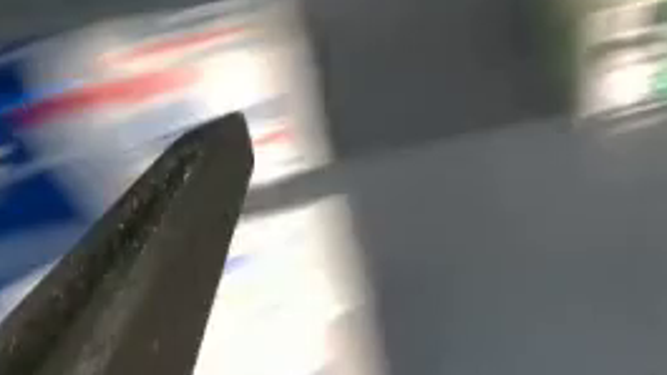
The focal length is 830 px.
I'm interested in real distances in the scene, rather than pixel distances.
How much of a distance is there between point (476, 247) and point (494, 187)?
1.16 inches

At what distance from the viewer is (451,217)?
0.289 m

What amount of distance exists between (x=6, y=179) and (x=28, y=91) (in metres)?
0.033

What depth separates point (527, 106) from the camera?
326 mm

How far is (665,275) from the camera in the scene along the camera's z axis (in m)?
0.258

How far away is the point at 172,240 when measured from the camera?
10.6 centimetres

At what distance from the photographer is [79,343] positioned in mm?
91

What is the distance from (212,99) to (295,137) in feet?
0.108

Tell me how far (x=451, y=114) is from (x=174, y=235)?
0.232 m

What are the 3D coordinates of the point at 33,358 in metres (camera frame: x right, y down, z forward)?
(-0.029, 0.017, 0.091)

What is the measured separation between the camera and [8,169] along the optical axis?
0.306 meters

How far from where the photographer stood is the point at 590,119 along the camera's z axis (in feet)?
1.036

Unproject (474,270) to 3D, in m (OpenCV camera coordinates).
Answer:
(0.048, 0.028, 0.271)

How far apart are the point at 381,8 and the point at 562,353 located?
19.3 cm

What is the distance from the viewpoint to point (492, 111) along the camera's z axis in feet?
1.068

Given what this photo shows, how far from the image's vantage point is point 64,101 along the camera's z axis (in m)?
0.297

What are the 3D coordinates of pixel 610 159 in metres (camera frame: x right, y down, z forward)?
(0.105, -0.011, 0.298)

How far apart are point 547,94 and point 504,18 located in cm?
5.5
